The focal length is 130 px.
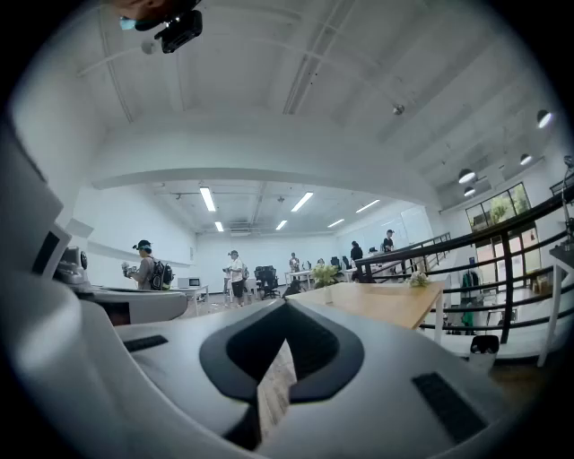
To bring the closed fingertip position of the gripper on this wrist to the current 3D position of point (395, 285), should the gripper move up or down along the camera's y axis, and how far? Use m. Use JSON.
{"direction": "down", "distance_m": 0.423}

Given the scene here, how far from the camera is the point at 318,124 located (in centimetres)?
202.2

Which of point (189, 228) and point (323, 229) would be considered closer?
point (189, 228)

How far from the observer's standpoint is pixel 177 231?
400.4 centimetres

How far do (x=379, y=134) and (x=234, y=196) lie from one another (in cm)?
427.0

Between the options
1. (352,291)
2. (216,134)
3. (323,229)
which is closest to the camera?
(352,291)

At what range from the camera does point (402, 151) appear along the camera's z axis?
285.8cm

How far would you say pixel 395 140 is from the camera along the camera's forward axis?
8.218 feet

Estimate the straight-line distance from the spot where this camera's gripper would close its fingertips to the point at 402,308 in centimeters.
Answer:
79.0

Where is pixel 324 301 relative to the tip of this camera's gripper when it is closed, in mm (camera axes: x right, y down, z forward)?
(306, 523, 873)

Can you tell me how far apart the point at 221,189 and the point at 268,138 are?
249.3cm

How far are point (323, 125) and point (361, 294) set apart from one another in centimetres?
262.2

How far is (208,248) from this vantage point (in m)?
5.659

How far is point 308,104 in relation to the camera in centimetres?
175.8

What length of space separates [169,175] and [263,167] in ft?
3.389

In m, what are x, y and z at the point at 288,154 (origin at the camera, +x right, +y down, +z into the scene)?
(0.024, -0.925, 1.565)

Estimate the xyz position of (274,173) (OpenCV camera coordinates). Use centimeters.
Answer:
(-13.1, -63.0, 147.2)

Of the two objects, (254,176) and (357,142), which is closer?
(254,176)

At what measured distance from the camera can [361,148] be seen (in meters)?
2.292

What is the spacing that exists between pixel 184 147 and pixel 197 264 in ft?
18.655

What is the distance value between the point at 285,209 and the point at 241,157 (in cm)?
435.9

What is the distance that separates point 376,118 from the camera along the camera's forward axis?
201.9cm

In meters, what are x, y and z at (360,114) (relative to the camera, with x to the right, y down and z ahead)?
(1.375, -2.119, 1.875)

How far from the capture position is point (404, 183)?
2649 millimetres

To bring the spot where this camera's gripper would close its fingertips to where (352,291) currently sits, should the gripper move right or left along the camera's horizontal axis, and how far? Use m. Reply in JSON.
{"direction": "right", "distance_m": 0.603}

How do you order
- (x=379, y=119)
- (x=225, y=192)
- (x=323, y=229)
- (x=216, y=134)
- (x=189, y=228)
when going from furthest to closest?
(x=323, y=229) > (x=189, y=228) > (x=225, y=192) > (x=379, y=119) > (x=216, y=134)

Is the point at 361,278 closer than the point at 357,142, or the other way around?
the point at 361,278
